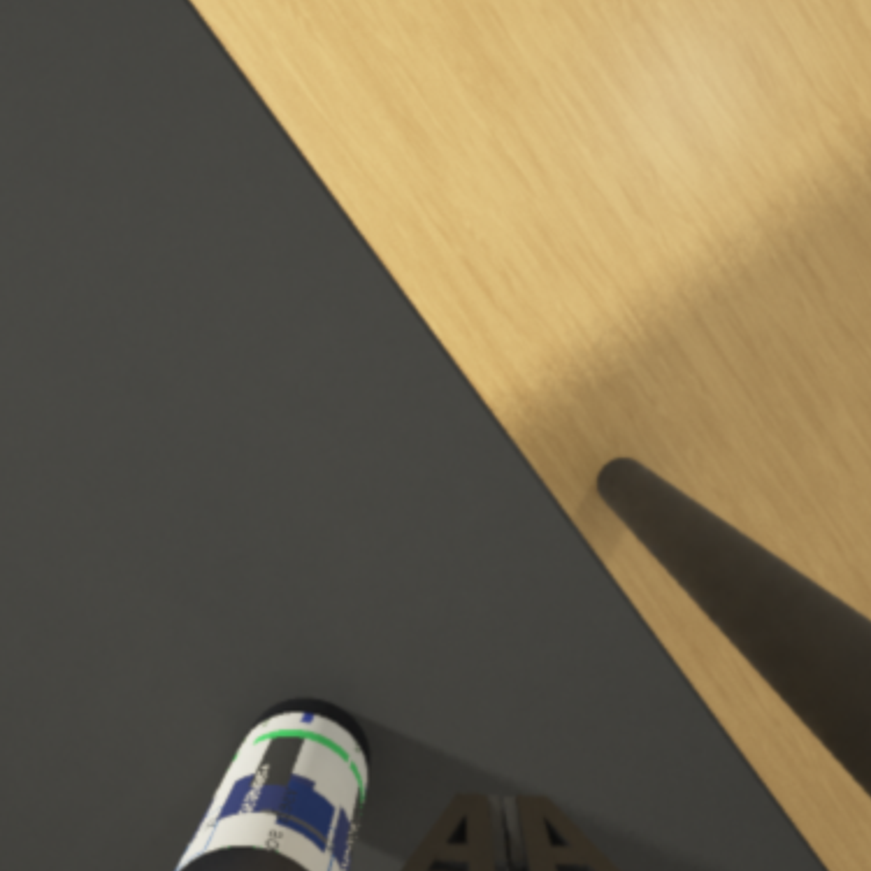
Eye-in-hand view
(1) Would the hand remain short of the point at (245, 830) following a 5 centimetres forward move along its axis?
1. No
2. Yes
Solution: 2
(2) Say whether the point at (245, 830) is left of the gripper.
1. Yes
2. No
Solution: 1
